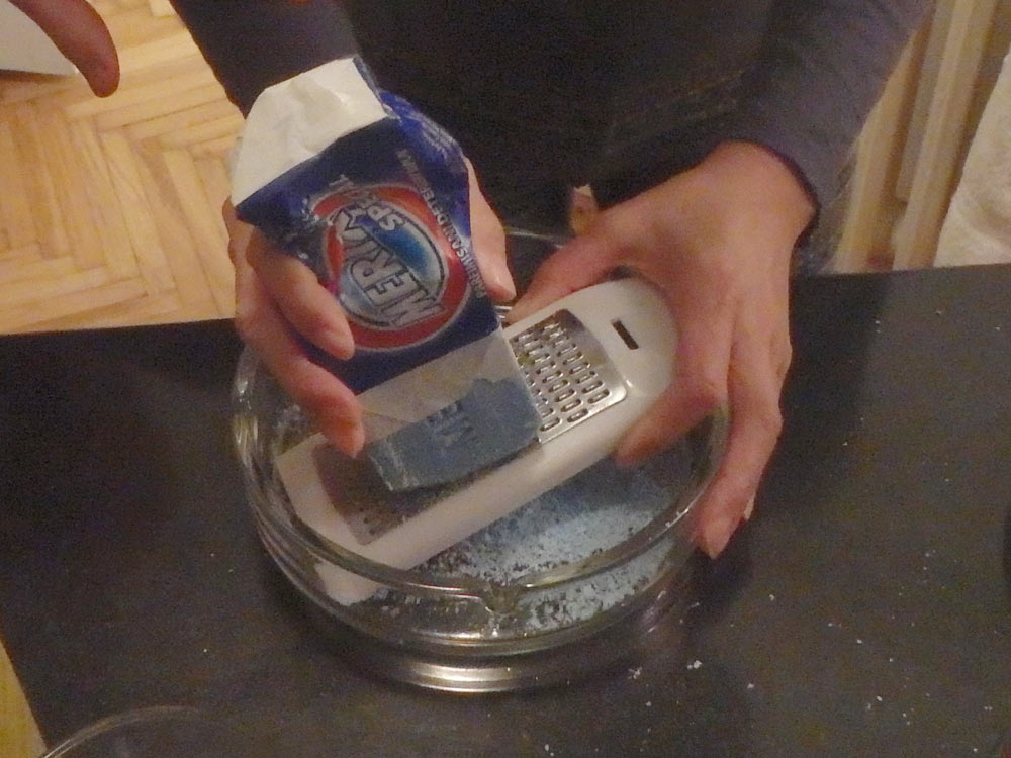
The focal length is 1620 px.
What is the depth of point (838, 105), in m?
0.776
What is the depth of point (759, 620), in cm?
67.9
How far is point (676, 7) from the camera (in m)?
0.801
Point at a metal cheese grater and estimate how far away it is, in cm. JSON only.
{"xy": [566, 395], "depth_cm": 68.4}
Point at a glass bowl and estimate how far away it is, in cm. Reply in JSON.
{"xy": [491, 568], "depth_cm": 67.2}
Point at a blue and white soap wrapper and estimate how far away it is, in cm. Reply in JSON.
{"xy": [389, 267], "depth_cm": 58.7}
